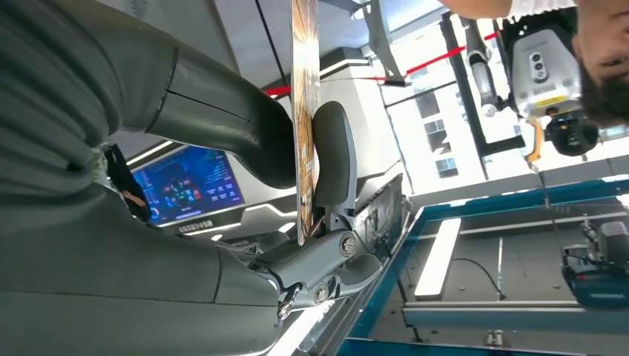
**Question:** camera-to-spot at pixel (366, 190) minus camera-to-spot at pixel (502, 41) in meters? Digits only.
**Answer:** 3.96

**Question:** Depth to the spot at pixel (552, 124), please. I need it in meters. Digits only.
**Answer:** 1.60

**Question:** How far off is the spot at pixel (166, 23) from whoever took this picture in meters? Digits only.
**Answer:** 1.10

**Question:** Can you estimate how far the spot at pixel (366, 190) is from the spot at pixel (552, 124) in meters? Digits only.
**Answer:** 4.02

